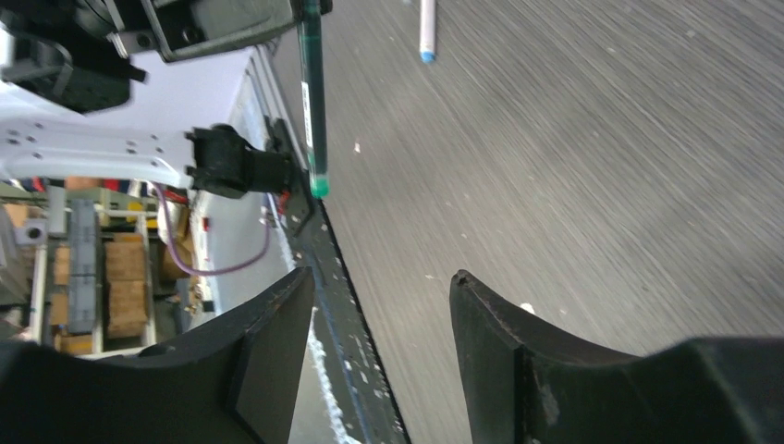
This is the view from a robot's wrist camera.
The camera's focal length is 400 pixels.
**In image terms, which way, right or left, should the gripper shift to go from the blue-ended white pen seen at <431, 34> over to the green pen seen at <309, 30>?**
left

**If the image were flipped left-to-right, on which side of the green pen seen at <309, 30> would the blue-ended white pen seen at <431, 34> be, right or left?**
left

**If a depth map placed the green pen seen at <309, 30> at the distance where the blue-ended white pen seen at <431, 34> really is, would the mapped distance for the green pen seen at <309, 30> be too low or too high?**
too high

